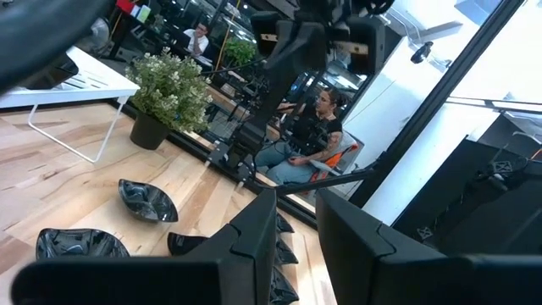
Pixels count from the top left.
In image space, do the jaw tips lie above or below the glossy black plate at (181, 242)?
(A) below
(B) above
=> B
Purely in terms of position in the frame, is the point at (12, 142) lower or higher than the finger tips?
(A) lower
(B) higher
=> B
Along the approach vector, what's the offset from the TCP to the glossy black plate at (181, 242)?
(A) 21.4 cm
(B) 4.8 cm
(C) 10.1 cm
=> A
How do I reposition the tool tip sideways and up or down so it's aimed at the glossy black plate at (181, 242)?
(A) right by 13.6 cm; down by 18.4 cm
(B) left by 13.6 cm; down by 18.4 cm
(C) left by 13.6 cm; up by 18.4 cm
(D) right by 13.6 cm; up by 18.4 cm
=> B
